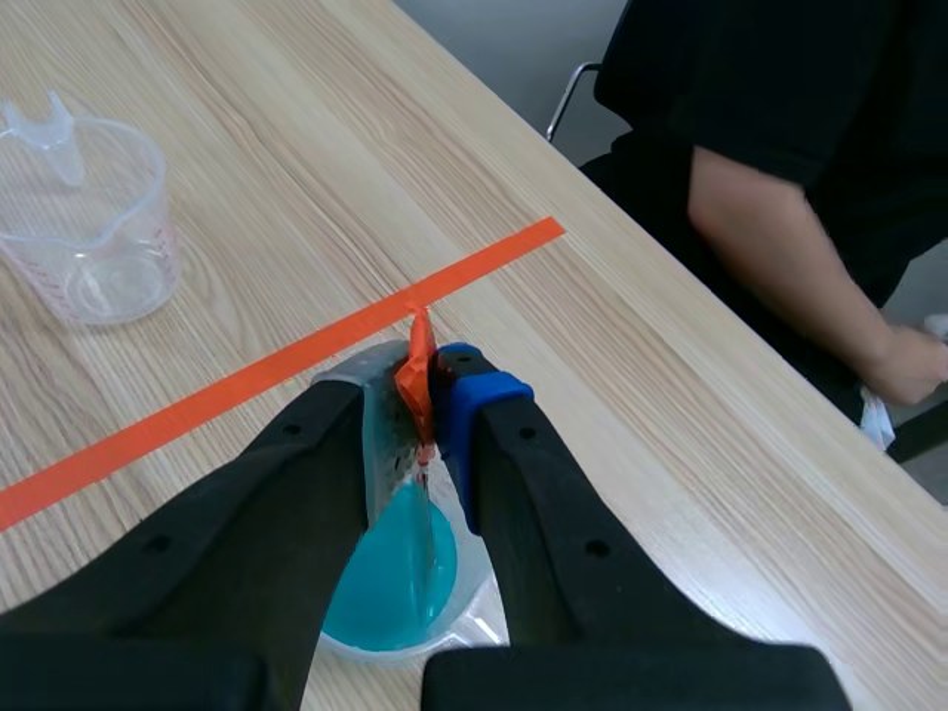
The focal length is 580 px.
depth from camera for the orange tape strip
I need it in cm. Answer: 29.1cm
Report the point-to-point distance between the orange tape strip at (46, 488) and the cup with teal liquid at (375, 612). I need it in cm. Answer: 18.0cm
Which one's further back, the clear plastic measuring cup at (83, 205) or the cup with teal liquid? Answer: the clear plastic measuring cup
